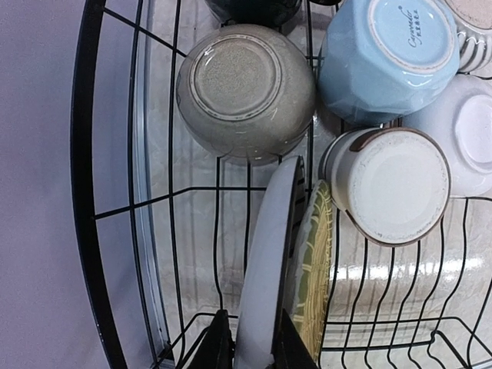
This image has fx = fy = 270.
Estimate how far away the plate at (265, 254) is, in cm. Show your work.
Physical span: about 1.3 cm
Edge pixels: (249, 258), (288, 266)
Span in the image = sqrt((288 - 249)^2 + (266 - 258)^2) = 40 px
Distance = focal length * physical span / span in the image = 270 * 1.3 / 40 = 8.8 cm
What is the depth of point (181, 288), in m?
0.285
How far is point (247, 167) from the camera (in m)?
0.252
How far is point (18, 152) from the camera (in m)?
0.153
